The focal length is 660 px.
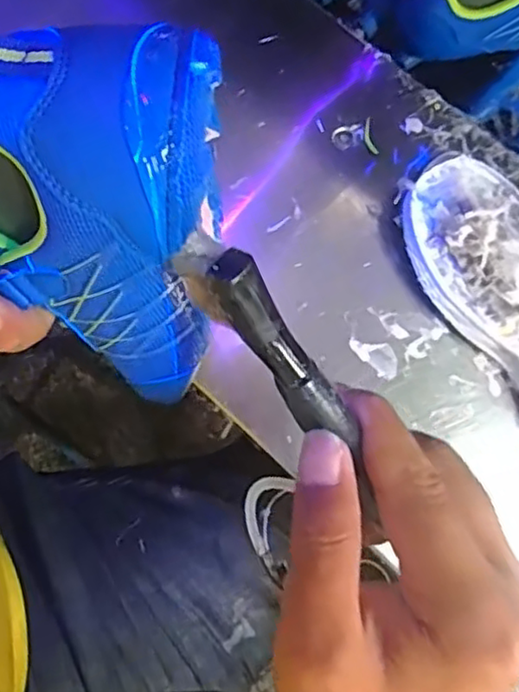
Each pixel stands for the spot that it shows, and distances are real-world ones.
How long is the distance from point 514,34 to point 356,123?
0.415 feet

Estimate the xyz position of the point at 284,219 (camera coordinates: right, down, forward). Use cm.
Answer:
(1.4, -8.2, 40.7)

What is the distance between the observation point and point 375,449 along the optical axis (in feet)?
0.784

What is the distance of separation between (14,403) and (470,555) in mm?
950

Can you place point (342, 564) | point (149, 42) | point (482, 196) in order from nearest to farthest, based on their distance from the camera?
point (149, 42)
point (342, 564)
point (482, 196)

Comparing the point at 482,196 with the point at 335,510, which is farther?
the point at 482,196

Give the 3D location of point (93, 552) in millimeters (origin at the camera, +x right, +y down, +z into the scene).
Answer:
(-123, 145, 494)

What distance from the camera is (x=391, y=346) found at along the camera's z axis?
411 mm

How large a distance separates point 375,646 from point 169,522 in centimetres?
32.2

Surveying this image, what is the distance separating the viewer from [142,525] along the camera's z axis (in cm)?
52.3

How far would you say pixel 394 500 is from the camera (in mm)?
234

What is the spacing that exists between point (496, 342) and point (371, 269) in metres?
0.080

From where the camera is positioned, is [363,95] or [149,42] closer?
[149,42]

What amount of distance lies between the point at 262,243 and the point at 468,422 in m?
0.157

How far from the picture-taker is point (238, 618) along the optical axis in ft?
1.681

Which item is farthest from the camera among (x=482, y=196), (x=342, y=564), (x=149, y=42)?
(x=482, y=196)

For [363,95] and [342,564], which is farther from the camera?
[363,95]

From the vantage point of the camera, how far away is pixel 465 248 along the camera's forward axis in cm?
38.9

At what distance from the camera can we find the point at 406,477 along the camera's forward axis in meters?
0.234

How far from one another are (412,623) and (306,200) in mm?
254

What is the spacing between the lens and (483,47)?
444 millimetres

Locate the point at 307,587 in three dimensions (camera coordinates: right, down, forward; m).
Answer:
(0.012, 0.071, 0.219)

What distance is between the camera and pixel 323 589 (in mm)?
218
